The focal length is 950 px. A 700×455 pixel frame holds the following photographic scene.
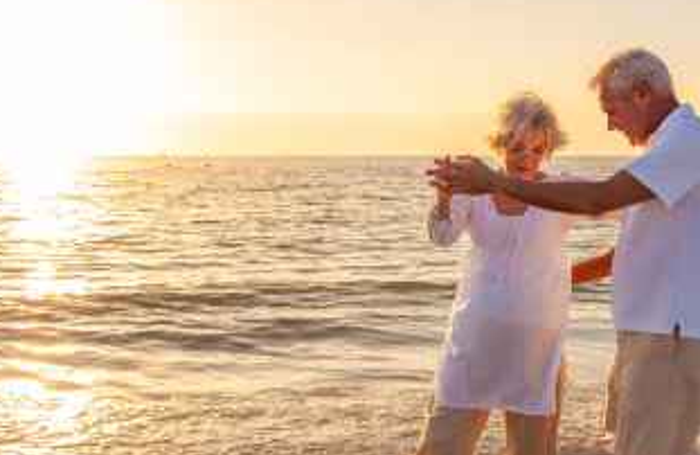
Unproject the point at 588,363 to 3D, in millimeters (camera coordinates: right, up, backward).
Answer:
(2465, -1407, -9632)

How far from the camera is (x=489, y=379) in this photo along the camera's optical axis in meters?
3.96

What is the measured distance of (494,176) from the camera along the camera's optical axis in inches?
126

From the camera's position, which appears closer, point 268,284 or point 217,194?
point 268,284

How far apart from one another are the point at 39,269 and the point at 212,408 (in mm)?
12310

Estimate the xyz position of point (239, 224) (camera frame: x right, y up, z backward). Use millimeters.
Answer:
(-3563, 92, -30913)

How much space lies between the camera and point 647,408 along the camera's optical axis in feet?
10.8

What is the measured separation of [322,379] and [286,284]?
7.72m

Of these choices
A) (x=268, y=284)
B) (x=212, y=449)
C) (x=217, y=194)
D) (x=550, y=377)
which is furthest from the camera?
(x=217, y=194)

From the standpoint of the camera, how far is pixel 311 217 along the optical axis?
3416 cm

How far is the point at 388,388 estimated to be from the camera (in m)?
8.35

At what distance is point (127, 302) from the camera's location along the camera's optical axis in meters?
14.3

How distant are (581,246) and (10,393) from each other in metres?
21.9

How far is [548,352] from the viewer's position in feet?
13.0

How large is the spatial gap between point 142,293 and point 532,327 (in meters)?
11.9

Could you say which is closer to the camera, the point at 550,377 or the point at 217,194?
the point at 550,377

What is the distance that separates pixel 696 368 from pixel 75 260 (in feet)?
61.0

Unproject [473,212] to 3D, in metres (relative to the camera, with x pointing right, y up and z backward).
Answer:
(0.52, 0.06, -3.93)

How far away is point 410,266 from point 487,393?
49.9 ft

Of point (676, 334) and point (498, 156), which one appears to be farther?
point (498, 156)

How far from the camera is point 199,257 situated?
21004 mm

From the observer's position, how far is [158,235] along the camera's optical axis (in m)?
26.9

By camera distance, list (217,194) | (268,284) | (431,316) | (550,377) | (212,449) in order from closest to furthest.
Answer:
1. (550,377)
2. (212,449)
3. (431,316)
4. (268,284)
5. (217,194)
